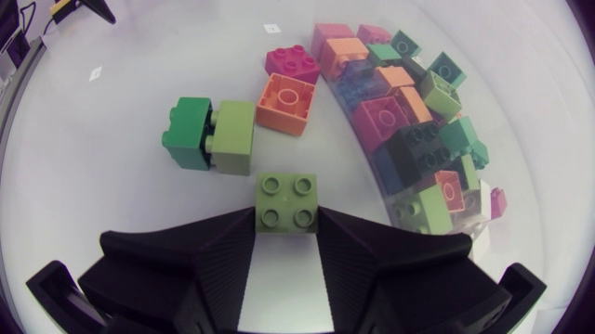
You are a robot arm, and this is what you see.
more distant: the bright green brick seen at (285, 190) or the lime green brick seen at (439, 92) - the bright green brick
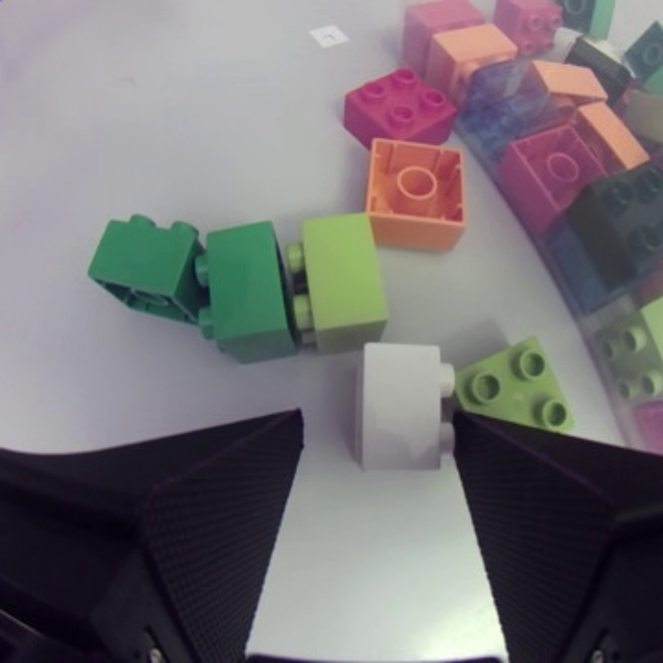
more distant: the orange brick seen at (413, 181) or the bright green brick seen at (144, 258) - the orange brick
